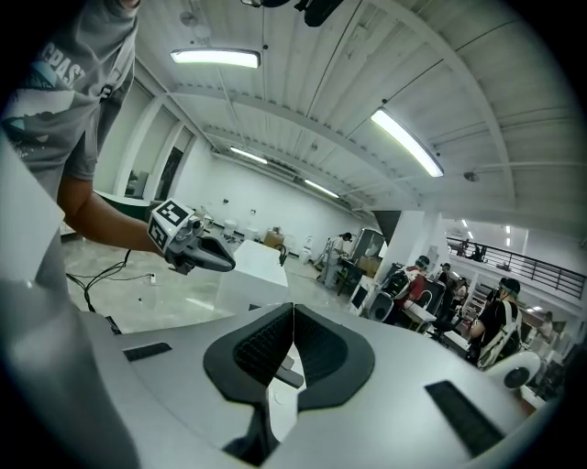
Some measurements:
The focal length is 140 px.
- Which object has the greater depth, the surface at column 415, row 219 or the surface at column 213, row 162?
- The surface at column 213, row 162
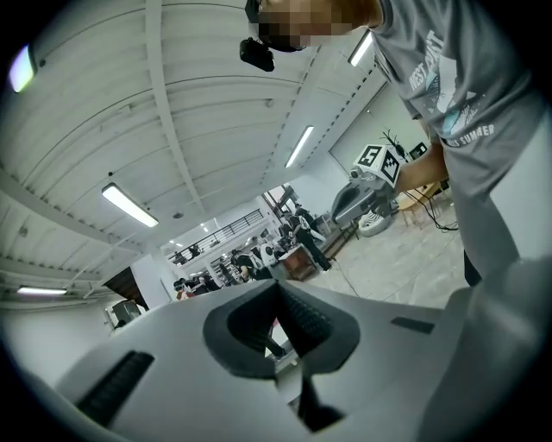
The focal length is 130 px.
- Which object has the greater depth, the surface at column 237, row 128 or the surface at column 184, row 198?
- The surface at column 184, row 198
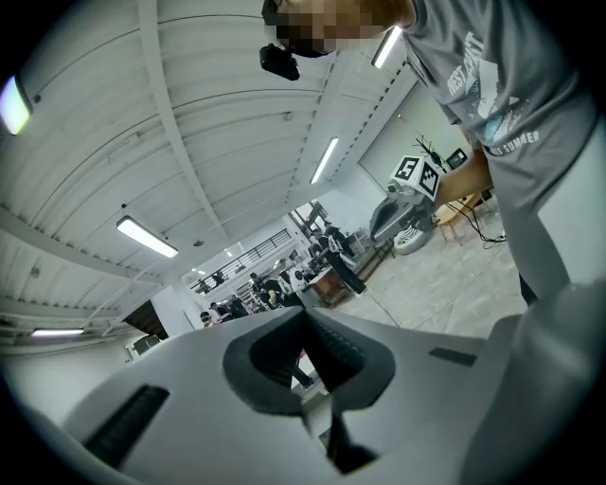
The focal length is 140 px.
- Which object has the greater depth, the surface at column 204, row 139 or the surface at column 258, row 215?
- The surface at column 258, row 215
